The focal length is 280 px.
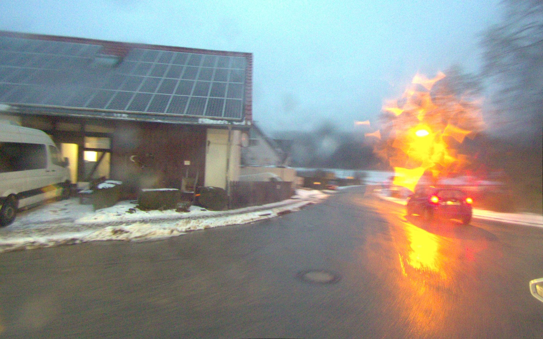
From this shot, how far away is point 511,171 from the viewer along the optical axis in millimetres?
15732

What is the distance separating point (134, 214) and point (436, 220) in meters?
11.2

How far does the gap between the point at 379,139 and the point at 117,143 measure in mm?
26029

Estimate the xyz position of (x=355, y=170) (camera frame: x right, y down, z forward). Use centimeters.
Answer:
(2303, -33, 7832)

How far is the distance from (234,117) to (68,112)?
6.68 m

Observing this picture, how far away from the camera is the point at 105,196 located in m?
9.72

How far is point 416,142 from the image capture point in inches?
1029

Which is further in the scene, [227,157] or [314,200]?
[314,200]

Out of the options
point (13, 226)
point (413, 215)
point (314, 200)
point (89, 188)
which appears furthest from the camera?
point (314, 200)

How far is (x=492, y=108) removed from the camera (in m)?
21.3

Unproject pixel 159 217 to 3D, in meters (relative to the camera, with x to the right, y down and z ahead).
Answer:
(-4.08, 1.57, 9.95)

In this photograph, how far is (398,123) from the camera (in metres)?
28.9

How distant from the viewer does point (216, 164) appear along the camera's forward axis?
12672mm

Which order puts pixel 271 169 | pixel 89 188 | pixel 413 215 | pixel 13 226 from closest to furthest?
pixel 13 226, pixel 89 188, pixel 413 215, pixel 271 169

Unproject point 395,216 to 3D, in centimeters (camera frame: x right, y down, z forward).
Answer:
(527, 188, 1205)

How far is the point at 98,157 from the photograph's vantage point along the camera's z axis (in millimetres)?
12215

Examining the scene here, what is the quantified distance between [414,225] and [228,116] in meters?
8.37

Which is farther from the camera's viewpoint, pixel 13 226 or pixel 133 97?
pixel 133 97

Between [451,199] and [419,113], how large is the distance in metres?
18.8

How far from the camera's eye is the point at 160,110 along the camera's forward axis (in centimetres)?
1169

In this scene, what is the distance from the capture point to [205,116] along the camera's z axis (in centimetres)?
1192

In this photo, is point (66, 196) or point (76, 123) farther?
point (76, 123)

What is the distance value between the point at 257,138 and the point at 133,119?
35415mm
